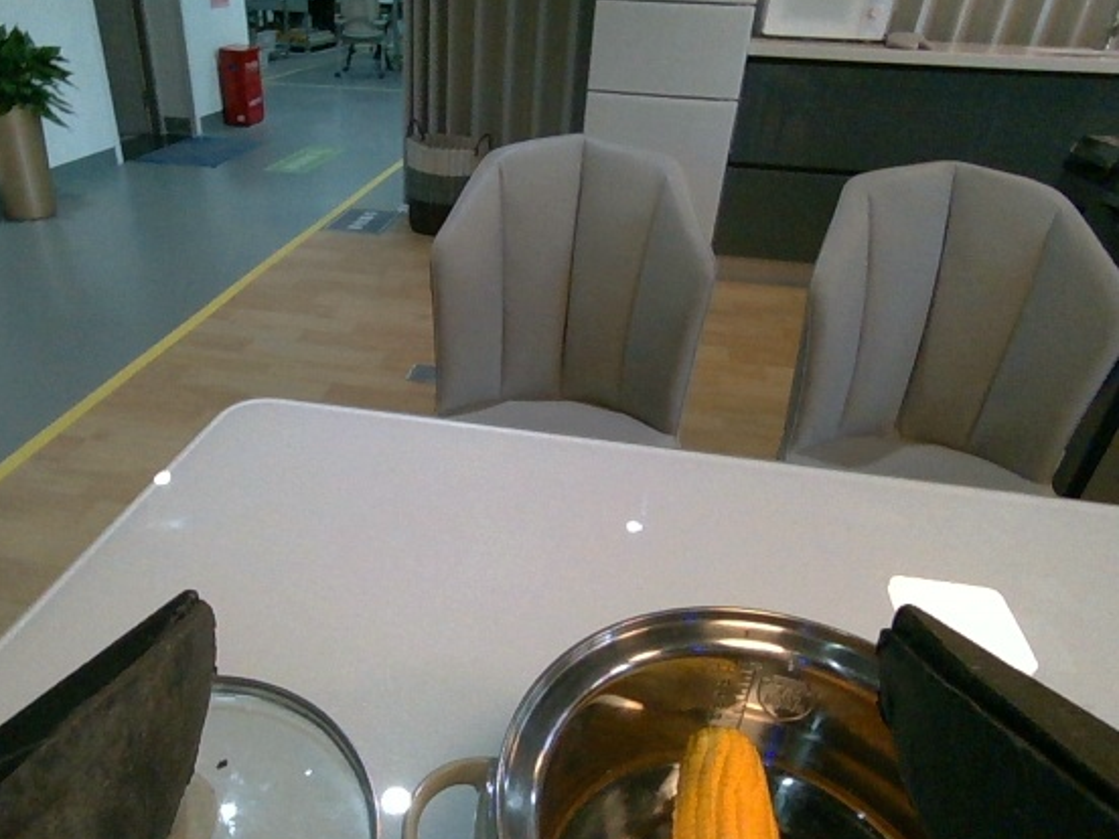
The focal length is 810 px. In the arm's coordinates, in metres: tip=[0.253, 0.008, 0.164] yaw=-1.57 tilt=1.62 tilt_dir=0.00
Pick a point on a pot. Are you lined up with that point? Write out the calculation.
Pot: pixel (580, 787)
Going straight down, the gripper lands: below the image
Offset right in the image ~ 0.054 m
Offset up in the image ~ 0.190 m
Image right, in the arm's axes = (cos(yaw), sin(yaw)) = (cos(-1.57), sin(-1.57)) = (0.001, -1.000)
Image up, in the arm's axes = (-sin(yaw), cos(yaw)) = (1.000, 0.001)
Move = offset right * image right + offset up * image up = 0.054 * (0.001, -1.000) + 0.190 * (1.000, 0.001) = (0.190, -0.054) m
Goal = tip + move = (0.253, 0.008) + (0.190, -0.054) = (0.443, -0.046) m
Distance to move = sqrt(0.190**2 + (-0.054)**2) = 0.198 m
Lined up (within 0.02 m)? 0.198 >= 0.02, so no
